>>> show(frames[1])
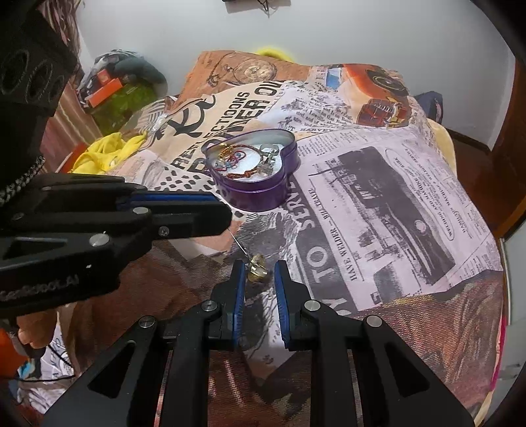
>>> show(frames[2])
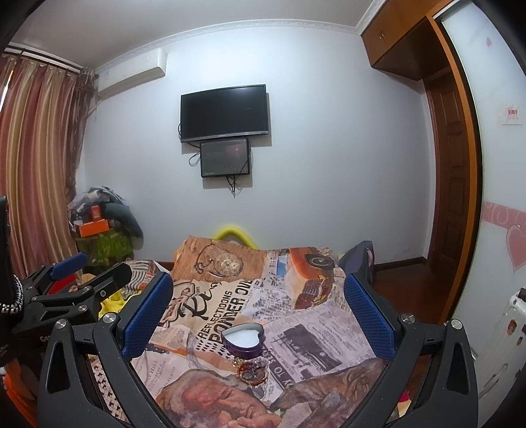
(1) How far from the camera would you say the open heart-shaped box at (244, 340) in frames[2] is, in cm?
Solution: 39.8 centimeters
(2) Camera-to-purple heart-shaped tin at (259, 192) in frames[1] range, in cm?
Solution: 16.8 centimeters
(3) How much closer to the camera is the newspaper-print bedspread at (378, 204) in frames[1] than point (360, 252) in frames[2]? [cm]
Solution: 130.2 centimeters
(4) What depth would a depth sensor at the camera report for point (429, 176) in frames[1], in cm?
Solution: 17.0 centimeters
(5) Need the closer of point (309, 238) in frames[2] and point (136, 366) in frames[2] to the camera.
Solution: point (136, 366) in frames[2]
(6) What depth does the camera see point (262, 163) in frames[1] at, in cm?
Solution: 19.7 centimeters
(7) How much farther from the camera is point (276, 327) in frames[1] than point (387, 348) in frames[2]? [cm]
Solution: 5.9 centimeters
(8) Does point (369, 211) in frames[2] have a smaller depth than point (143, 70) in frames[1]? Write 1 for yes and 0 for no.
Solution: 0
